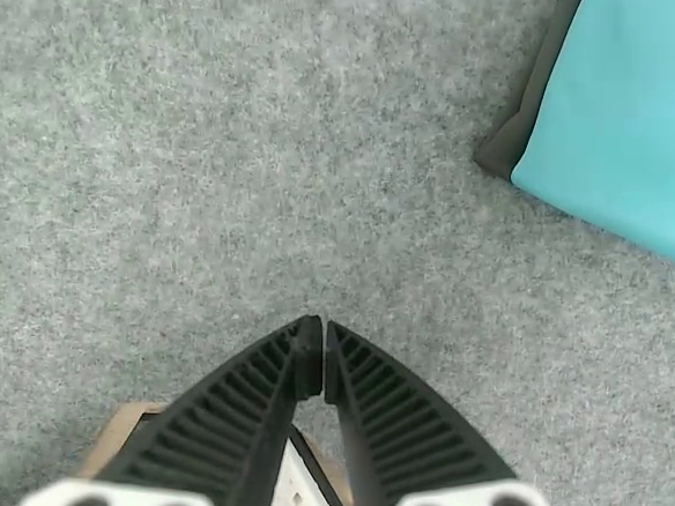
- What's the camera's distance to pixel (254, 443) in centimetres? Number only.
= 9.2
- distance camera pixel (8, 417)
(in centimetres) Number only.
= 24.1
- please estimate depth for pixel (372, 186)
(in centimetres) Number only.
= 23.1
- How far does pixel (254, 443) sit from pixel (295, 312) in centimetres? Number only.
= 14.7
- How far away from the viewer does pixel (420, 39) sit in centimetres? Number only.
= 22.0
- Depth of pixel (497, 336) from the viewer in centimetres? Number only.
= 24.8
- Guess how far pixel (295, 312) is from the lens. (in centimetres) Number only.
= 23.9
